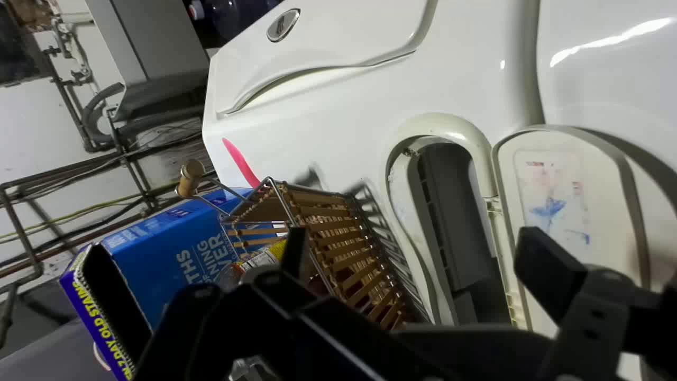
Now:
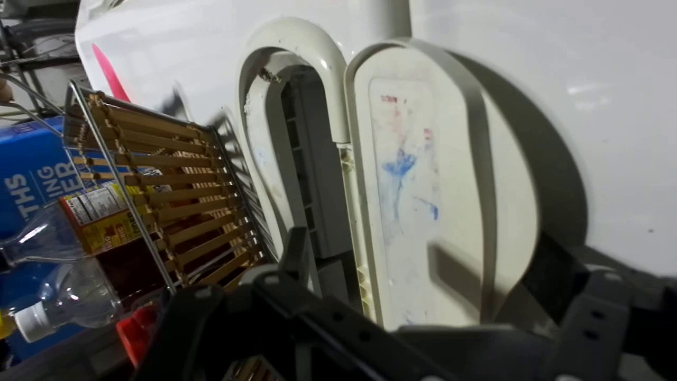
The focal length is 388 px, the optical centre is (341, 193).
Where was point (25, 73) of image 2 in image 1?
[131, 163]
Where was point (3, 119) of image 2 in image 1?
[116, 205]
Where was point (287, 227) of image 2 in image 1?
[428, 268]
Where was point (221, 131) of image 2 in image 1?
[358, 196]
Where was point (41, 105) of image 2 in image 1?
[145, 188]
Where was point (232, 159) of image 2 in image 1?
[369, 217]
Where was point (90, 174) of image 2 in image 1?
[240, 243]
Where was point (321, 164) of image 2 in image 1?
[451, 212]
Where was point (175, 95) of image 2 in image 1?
[311, 172]
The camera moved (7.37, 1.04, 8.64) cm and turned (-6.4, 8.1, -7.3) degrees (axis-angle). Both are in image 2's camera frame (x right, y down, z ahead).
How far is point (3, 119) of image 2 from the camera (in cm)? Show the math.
Match in image 1: (116, 205)
Lens distortion: small
With the camera's turn undone = (116, 205) rotated by (6.4, -8.1, 7.3) degrees = (37, 125)
Shift in x = 37 − 3 = 34 px
Pixels from centre = 37 − 341 = -304 px
Depth = (focal length × move right − pixels from centre × move ahead) ÷ shift = (388 × 7.37 − (-304) × 8.64) ÷ 34 = (2859.56 − (-2626.56)) ÷ 34 = 5486.12 ÷ 34 = 161.4 cm
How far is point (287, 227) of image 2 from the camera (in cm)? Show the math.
Match in image 1: (428, 268)
Lens distortion: small
With the camera's turn undone = (428, 268) rotated by (6.4, -8.1, 7.3) degrees = (364, 229)
Shift in x = 364 − 287 = 77 px
Pixels from centre = 364 − 341 = 23 px
Depth = (focal length × move right − pixels from centre × move ahead) ÷ shift = (388 × 7.37 − 23 × 8.64) ÷ 77 = (2859.56 − 198.72) ÷ 77 = 2660.84 ÷ 77 = 34.6 cm
